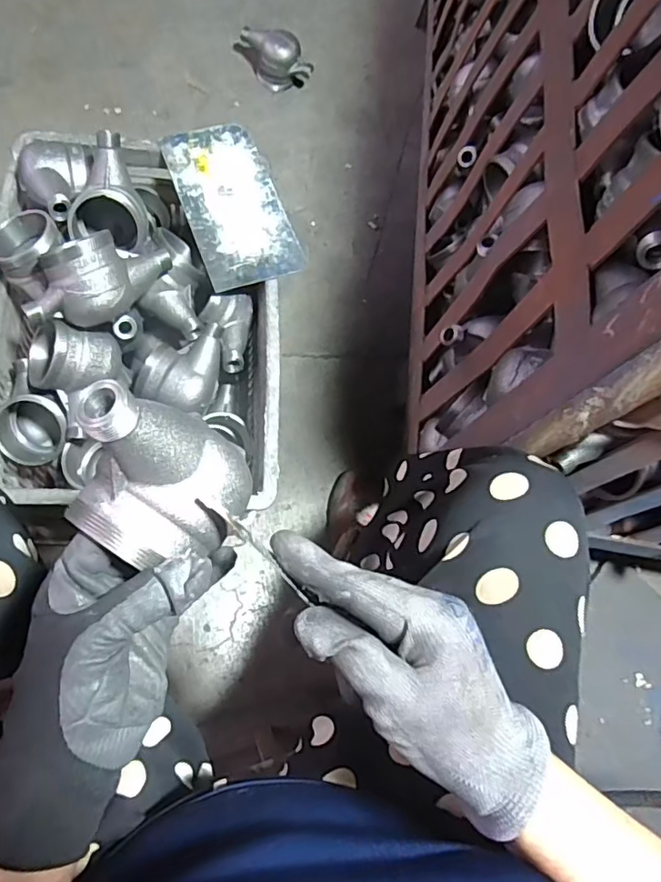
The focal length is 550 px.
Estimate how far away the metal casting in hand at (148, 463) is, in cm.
28.9
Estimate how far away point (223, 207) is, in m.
0.711
